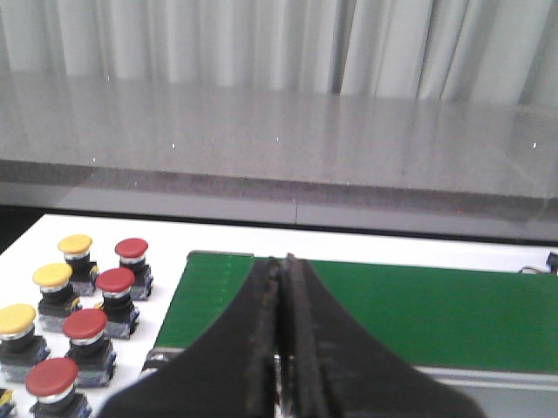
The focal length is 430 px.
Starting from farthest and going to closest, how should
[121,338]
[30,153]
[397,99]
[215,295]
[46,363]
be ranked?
[397,99] > [30,153] > [121,338] > [215,295] > [46,363]

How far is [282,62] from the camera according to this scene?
1170 millimetres

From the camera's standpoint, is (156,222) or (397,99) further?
(397,99)

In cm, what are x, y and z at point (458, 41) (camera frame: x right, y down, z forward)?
(47.2, -39.3, 114.1)

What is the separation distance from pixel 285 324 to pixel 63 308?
442mm

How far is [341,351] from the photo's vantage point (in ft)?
0.233

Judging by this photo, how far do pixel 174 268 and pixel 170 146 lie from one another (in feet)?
0.808

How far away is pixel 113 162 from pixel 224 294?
13.38 inches

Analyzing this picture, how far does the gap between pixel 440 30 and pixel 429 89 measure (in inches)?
5.94

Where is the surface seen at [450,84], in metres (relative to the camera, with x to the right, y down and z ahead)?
(0.471, -0.292, 1.189)

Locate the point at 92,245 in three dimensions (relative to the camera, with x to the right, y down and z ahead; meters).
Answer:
(-0.275, 0.082, 0.632)

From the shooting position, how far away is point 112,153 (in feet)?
2.323

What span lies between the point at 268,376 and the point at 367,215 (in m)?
0.636

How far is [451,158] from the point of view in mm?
770

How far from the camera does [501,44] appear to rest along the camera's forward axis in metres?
1.146

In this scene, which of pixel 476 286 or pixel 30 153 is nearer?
pixel 476 286

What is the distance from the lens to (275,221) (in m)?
0.706

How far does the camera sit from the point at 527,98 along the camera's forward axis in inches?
48.36

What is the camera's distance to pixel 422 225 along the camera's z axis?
694 millimetres

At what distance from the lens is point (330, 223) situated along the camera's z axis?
2.304ft

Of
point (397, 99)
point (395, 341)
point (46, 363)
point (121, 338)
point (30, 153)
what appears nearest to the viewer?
point (46, 363)

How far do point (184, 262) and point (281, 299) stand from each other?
52.1 centimetres

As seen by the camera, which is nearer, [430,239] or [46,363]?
[46,363]
